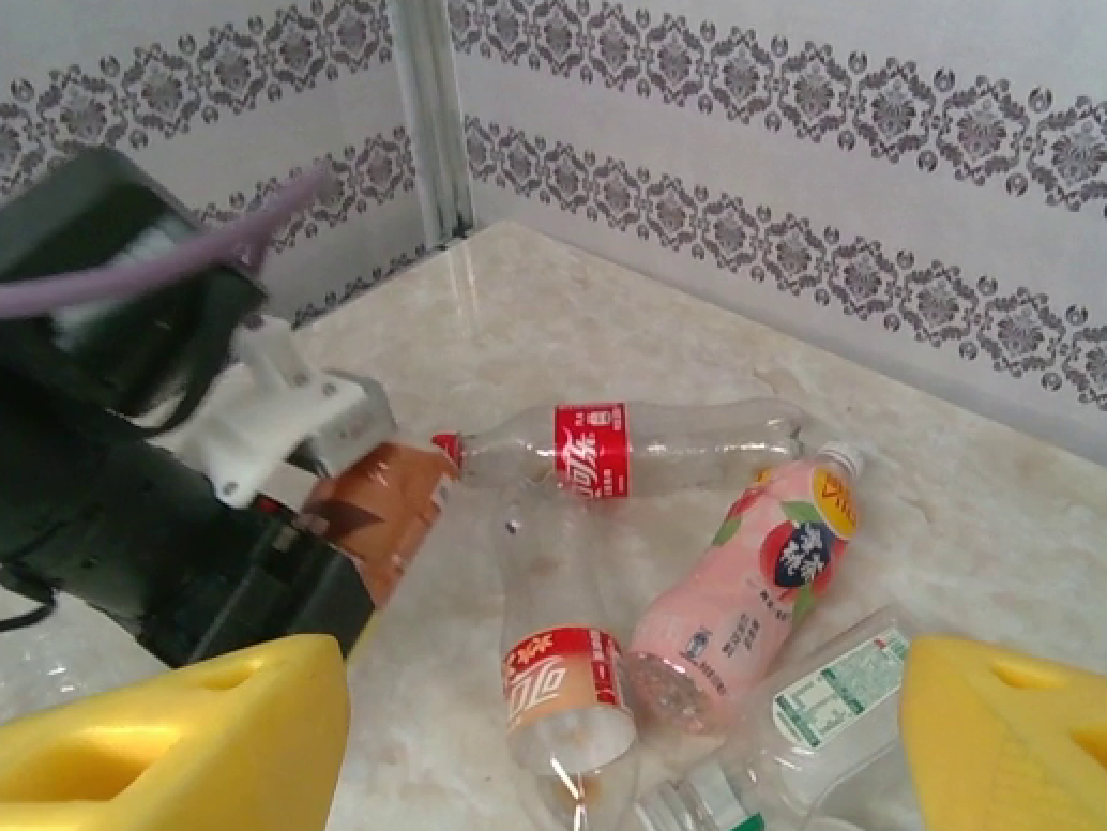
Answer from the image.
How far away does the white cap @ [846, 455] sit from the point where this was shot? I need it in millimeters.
536 mm
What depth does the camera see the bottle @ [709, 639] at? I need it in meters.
0.41 m
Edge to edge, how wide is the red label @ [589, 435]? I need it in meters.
0.04 m
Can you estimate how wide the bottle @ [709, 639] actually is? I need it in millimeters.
63 mm
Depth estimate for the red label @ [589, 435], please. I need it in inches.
21 in
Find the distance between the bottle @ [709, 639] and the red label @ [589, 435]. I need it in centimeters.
16 cm
